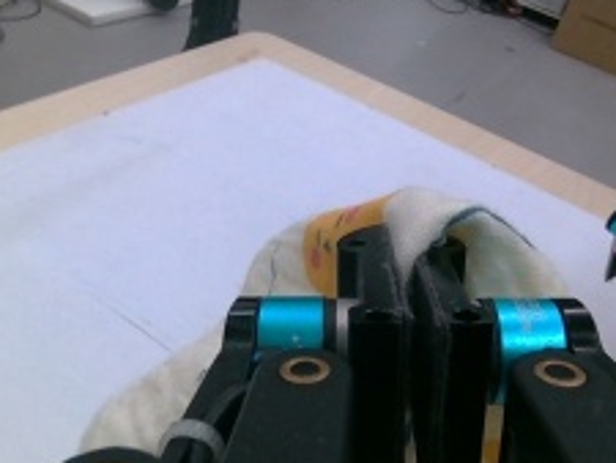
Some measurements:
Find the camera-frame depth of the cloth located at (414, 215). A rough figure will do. About 0.11 m.
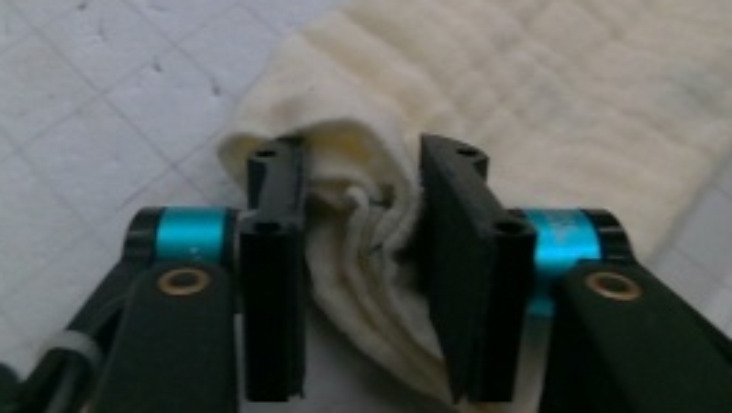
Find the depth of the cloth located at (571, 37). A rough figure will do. About 0.13 m.
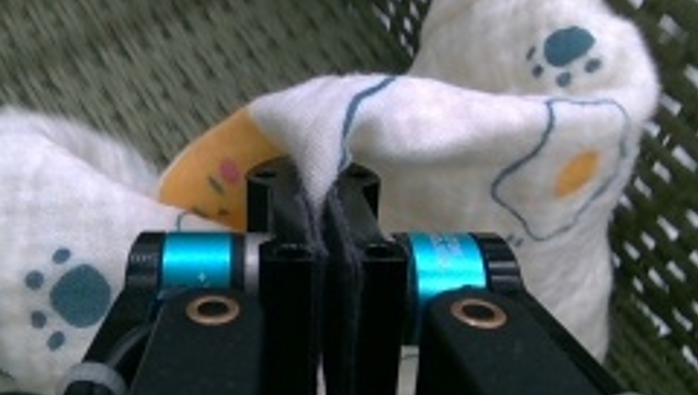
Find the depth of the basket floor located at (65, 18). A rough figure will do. About 0.24 m.
